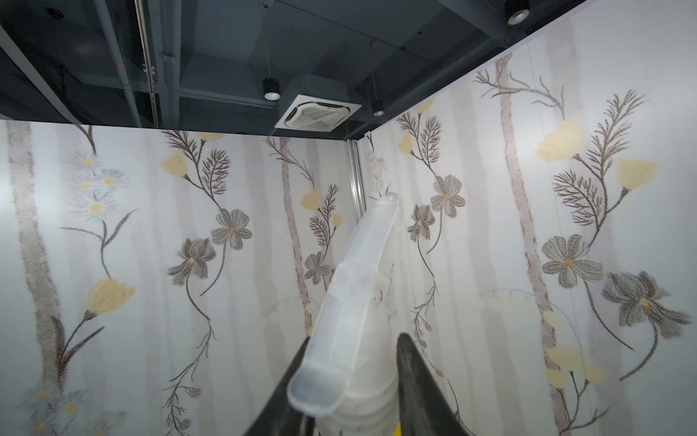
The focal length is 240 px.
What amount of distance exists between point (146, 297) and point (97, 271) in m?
0.108

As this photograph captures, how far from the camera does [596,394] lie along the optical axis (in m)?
0.465

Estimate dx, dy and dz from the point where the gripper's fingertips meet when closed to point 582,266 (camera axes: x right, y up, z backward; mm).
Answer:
(435, -47, -374)

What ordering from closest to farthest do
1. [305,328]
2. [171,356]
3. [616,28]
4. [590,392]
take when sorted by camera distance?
[616,28], [590,392], [171,356], [305,328]

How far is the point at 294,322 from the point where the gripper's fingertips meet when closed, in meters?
0.761

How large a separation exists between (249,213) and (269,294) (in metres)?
0.237

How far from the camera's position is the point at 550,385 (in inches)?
20.53

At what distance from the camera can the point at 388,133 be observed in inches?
33.55

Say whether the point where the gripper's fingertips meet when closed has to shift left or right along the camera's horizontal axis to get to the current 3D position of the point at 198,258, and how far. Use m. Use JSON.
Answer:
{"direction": "left", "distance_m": 0.419}

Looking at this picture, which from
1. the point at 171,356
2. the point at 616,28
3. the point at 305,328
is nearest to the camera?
the point at 616,28

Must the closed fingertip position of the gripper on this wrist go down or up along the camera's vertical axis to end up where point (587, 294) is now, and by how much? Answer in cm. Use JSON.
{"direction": "down", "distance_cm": 9.5}

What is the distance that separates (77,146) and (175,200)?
0.710 ft

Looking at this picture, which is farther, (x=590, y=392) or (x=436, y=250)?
(x=436, y=250)

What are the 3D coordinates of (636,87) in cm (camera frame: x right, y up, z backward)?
(46.1, 18.9, -39.9)

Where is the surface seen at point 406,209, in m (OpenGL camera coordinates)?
(0.172, 0.008, -0.804)

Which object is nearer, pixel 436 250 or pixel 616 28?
pixel 616 28

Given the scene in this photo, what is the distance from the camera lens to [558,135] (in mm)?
485

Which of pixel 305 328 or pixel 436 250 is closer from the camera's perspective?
pixel 436 250

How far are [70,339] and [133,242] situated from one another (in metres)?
0.208

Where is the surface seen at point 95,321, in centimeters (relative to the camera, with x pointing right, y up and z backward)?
(-57.0, -22.6, -54.3)

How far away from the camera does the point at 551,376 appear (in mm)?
520

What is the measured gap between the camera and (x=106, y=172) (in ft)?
1.927

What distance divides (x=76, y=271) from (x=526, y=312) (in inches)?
39.24

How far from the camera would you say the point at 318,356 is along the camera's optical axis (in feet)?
0.247

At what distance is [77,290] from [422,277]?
2.795 feet

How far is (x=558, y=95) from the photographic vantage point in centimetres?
48.0

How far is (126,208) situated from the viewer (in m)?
0.597
